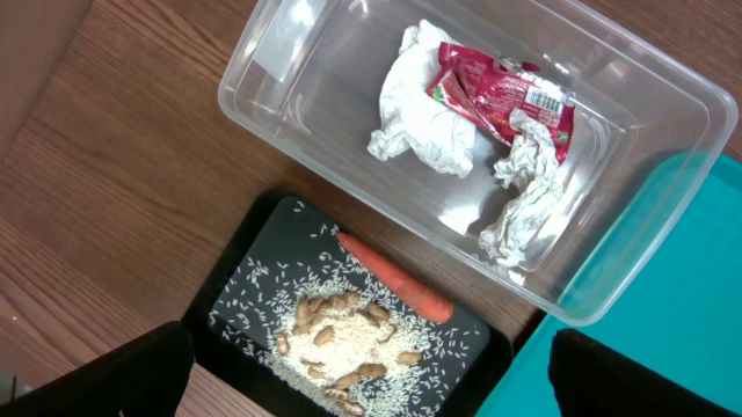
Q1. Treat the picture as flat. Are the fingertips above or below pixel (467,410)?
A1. Above

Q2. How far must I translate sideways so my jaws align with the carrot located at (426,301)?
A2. Right 4.9 cm

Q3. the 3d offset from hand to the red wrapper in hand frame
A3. Right 9.3 cm, up 2.6 cm and forward 25.1 cm

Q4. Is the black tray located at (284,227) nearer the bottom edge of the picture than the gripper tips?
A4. No

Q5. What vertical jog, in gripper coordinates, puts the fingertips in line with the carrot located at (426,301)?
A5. Down 15.5 cm

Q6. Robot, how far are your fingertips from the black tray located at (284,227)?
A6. About 29.1 cm

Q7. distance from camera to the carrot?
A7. About 34.4 cm

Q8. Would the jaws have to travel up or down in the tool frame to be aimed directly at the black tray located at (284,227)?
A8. Down

